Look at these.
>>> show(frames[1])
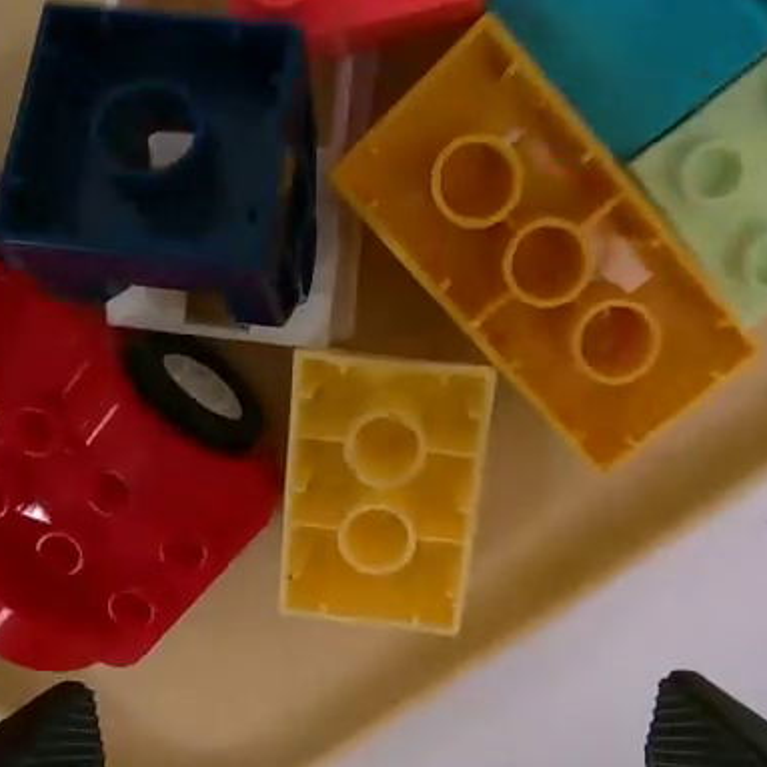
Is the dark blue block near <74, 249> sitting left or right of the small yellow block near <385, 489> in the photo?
left
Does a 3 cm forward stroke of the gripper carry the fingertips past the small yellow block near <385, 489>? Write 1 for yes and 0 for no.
0
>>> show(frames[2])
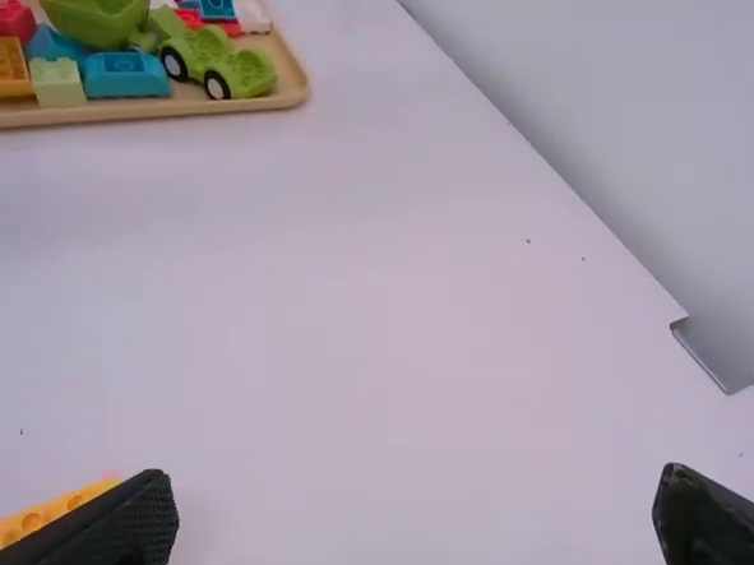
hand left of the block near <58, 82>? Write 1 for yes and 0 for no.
0
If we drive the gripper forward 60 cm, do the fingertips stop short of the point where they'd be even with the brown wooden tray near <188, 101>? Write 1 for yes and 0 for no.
0
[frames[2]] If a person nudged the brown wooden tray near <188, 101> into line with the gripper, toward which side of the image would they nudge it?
right
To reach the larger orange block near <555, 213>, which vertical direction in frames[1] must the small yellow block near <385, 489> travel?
up
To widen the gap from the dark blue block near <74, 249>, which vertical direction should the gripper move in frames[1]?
down
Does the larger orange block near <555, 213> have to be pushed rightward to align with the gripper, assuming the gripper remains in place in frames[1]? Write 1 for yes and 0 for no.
0
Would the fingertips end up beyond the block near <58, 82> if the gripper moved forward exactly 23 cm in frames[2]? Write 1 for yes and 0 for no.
0
